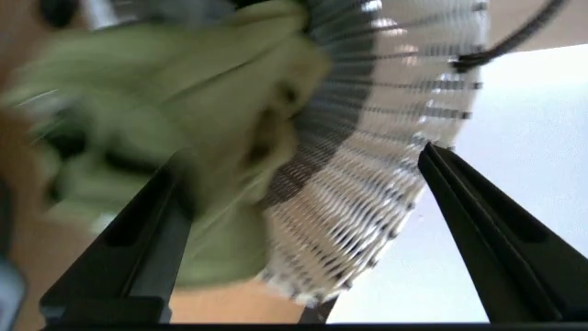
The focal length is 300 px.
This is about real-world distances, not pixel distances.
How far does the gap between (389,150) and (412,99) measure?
62 mm

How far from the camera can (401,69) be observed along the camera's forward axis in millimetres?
347

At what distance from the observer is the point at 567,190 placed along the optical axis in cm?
51.4

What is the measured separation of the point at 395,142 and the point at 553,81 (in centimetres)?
48.5

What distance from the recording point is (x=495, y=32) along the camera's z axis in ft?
2.182

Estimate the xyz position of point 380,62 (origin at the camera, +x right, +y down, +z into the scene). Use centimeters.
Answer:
(10.9, -12.6, 36.8)

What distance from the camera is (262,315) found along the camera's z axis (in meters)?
0.734

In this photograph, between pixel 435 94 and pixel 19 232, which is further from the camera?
pixel 19 232

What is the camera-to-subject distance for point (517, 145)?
0.596 meters

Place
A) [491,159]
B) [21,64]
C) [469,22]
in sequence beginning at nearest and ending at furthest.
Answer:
[469,22] < [21,64] < [491,159]

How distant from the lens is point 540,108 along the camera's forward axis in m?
0.584

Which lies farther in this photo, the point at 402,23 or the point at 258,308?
the point at 258,308

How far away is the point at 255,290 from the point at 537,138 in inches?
26.72

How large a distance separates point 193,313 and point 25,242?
328 millimetres

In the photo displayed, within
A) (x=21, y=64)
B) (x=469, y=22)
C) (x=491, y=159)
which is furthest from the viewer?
(x=491, y=159)

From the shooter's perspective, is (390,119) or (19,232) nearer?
(390,119)

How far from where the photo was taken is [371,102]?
372mm

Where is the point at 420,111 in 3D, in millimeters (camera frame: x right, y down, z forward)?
(138, -58, 322)

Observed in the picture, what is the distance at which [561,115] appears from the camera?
55.4 cm

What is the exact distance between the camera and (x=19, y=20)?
0.418 m

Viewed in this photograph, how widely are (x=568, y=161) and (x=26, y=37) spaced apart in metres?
0.901

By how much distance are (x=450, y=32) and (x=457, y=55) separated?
0.082ft

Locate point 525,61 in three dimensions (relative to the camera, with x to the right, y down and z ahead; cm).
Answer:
(49.0, -21.9, 62.1)
